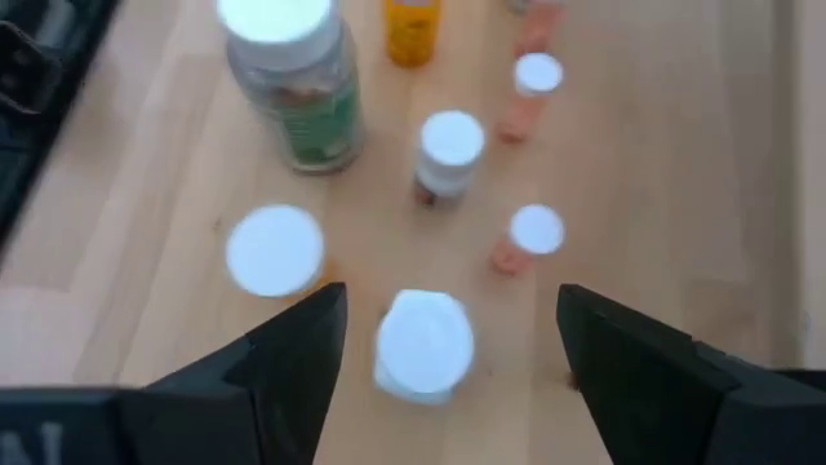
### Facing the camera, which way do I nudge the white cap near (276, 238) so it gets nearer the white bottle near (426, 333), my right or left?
Left

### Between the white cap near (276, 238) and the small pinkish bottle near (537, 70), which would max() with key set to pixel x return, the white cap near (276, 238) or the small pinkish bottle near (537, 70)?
The small pinkish bottle

